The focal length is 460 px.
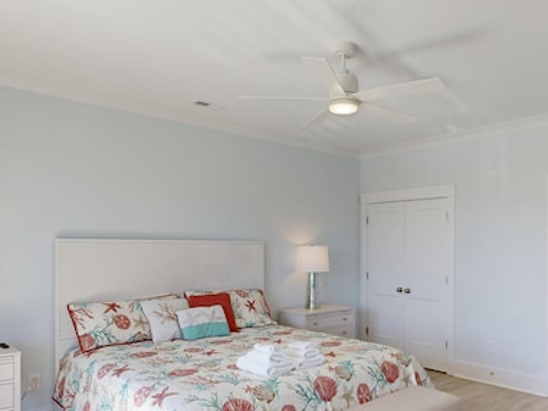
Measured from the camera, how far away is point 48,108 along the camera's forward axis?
12.7ft

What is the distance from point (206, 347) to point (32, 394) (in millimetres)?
1390

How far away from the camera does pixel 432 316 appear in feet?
16.3

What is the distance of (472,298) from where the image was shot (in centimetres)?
461

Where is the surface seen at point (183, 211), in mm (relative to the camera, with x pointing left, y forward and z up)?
(827, 4464, -73)

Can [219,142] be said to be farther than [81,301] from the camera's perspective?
Yes

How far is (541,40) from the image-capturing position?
105 inches

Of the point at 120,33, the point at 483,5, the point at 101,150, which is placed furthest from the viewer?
the point at 101,150

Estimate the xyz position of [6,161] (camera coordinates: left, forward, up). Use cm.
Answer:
(193, 367, 30)

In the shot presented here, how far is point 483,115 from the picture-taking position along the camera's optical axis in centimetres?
418

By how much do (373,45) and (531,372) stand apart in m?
3.37

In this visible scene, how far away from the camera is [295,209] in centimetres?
527

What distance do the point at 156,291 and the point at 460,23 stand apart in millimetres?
3127

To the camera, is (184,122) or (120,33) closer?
(120,33)

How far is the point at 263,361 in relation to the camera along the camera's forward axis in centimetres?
262

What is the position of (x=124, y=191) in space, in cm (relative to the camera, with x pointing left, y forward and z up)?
(126, 416, 10)

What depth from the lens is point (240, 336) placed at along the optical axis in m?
3.74

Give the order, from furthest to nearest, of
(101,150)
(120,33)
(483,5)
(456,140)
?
1. (456,140)
2. (101,150)
3. (120,33)
4. (483,5)

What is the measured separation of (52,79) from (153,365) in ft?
7.39

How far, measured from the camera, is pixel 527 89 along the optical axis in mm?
3475

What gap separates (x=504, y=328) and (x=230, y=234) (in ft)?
9.53

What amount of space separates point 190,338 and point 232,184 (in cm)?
173

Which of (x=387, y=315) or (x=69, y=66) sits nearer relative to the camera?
(x=69, y=66)
